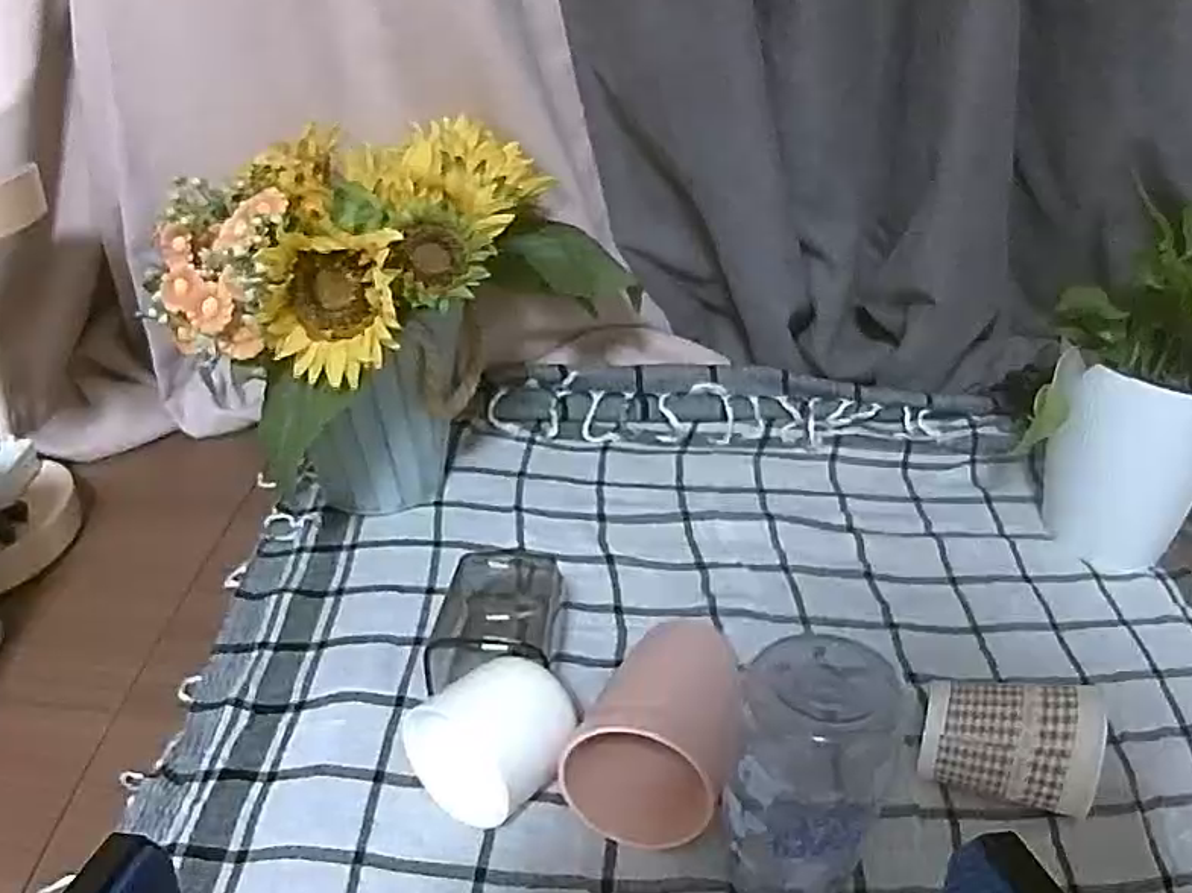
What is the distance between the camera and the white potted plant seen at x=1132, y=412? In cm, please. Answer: The depth is 52.2 centimeters.
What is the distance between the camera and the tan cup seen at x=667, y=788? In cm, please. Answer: The depth is 43.0 centimeters.
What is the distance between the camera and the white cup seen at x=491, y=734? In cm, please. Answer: The depth is 40.8 centimeters.
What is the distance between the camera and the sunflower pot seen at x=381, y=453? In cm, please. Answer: The depth is 63.1 centimeters.
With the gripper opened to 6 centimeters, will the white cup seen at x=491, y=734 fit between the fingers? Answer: no
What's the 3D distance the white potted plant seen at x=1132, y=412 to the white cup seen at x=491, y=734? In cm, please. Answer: Around 45.6 centimeters, point to point.
